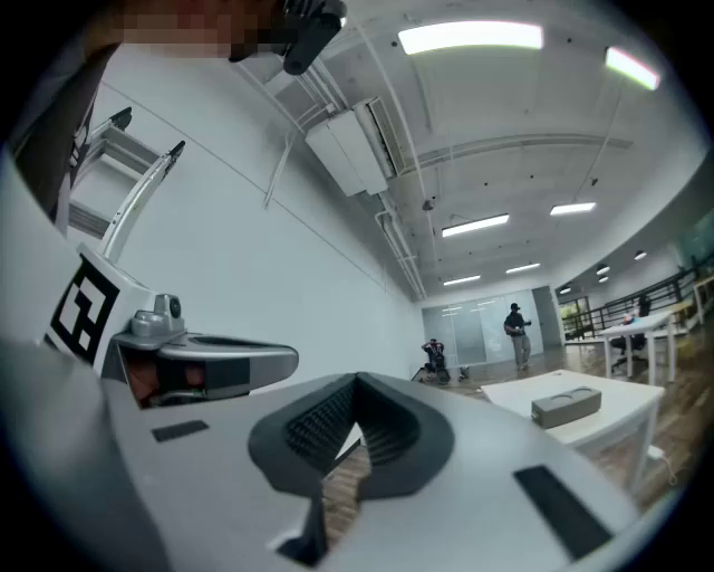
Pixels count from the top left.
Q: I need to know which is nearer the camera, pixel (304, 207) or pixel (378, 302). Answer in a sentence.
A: Pixel (304, 207) is closer to the camera.
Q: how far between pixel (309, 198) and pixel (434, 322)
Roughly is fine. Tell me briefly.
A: Around 591 cm, point to point.
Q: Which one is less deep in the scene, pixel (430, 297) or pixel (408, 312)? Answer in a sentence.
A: It's pixel (408, 312).
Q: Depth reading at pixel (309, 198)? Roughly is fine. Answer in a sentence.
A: It's roughly 154 cm from the lens.
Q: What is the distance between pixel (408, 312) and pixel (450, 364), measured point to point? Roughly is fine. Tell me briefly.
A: Around 255 cm.
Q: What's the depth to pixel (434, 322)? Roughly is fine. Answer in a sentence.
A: I'd estimate 593 cm.
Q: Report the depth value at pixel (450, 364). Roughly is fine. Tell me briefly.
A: 525 cm.
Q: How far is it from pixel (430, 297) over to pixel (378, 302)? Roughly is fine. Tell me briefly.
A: Estimated: 420 cm.
